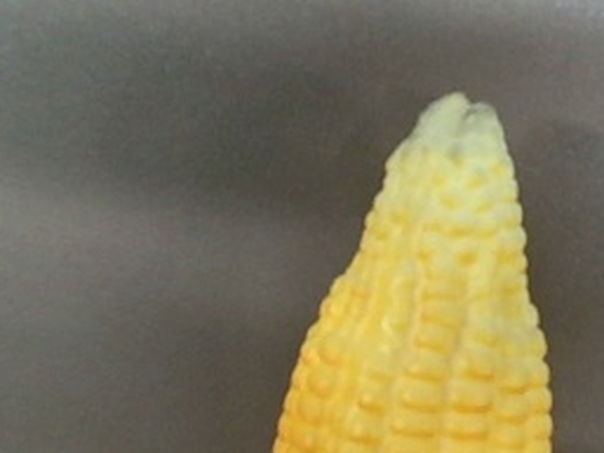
How far is the point at (123, 104) to the point at (405, 219), in centimetres? -> about 5.8 cm
What is the direct line distance between the point at (247, 64) and the point at (151, 193), in centimetres? -> about 2.8 cm
Estimate the distance between the camera and the point at (247, 64). (in centimetres) -> about 15.1 cm
Work out how far the point at (591, 111) is from the point at (273, 238). (in centimetres) -> about 5.6 cm
